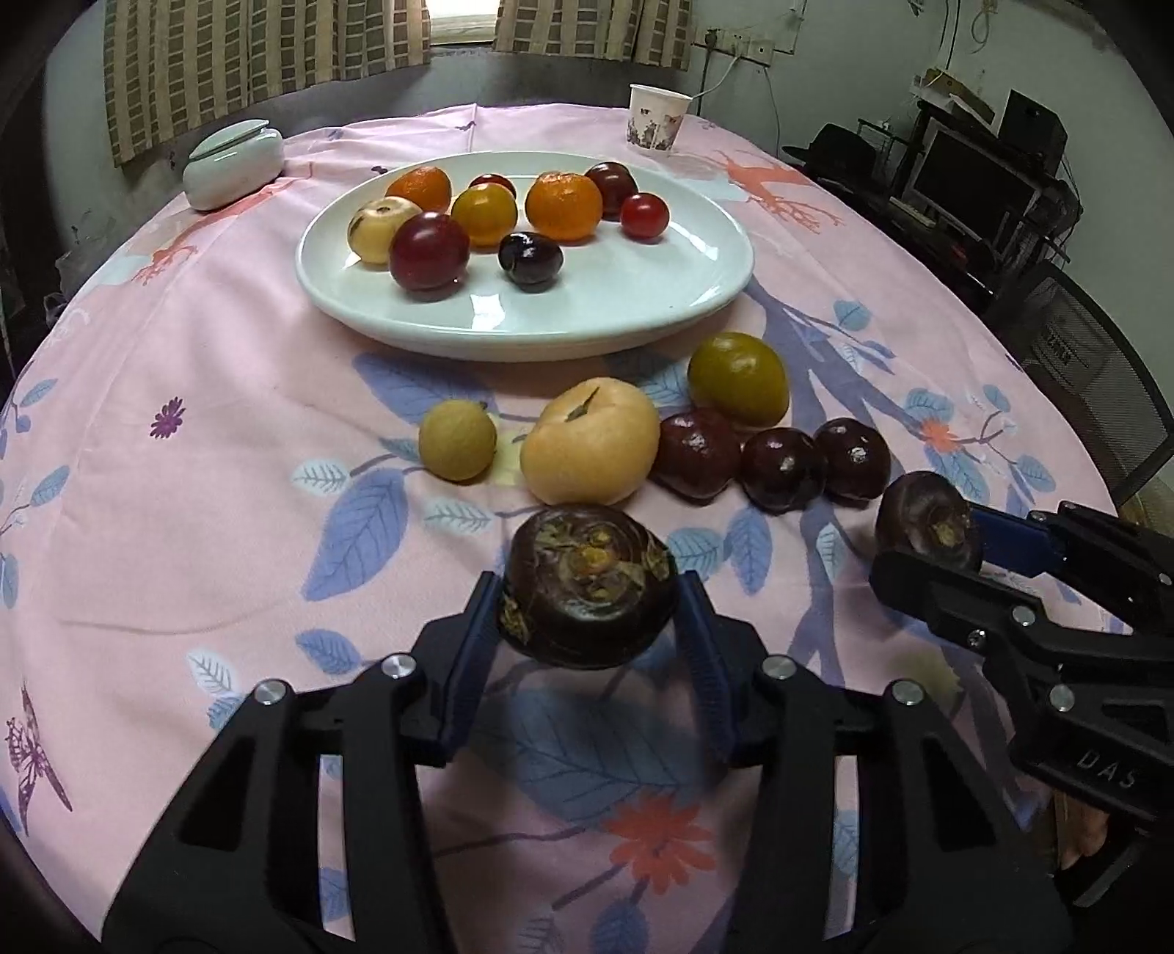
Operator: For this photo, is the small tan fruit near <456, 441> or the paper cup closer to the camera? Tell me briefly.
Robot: The small tan fruit is the nearer one.
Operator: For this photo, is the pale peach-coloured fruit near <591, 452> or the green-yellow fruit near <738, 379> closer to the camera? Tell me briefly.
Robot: The pale peach-coloured fruit is the nearer one.
